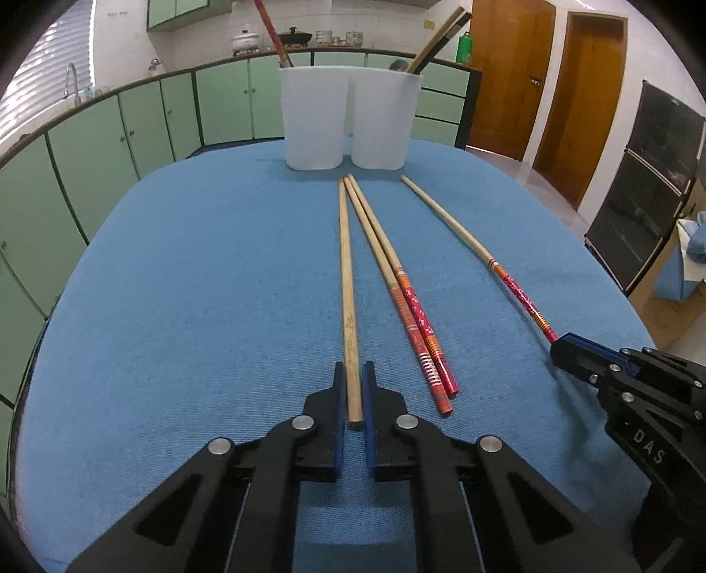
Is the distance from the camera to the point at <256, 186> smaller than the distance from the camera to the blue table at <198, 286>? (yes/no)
No.
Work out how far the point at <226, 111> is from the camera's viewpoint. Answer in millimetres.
Its depth is about 1537 millimetres.
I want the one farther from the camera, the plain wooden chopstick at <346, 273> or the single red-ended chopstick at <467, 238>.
The single red-ended chopstick.
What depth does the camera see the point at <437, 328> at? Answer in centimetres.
15.1 centimetres.
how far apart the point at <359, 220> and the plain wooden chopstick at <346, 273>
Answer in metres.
My estimate is 0.067 metres.
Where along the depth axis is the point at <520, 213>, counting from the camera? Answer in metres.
Approximately 0.264 metres.
